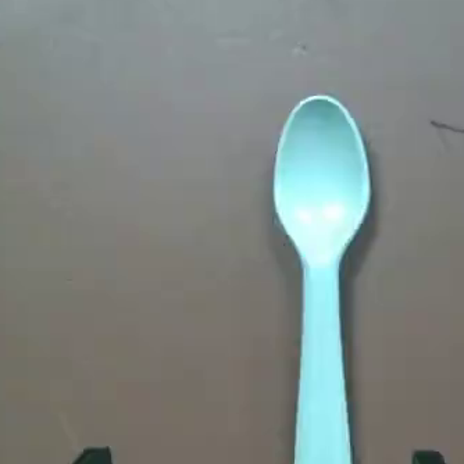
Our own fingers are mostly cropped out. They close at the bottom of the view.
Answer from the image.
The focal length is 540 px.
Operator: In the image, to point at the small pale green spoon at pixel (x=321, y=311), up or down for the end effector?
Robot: up
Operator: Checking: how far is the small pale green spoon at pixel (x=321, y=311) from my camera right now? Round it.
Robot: 18 cm
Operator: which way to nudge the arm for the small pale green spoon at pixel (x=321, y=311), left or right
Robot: right
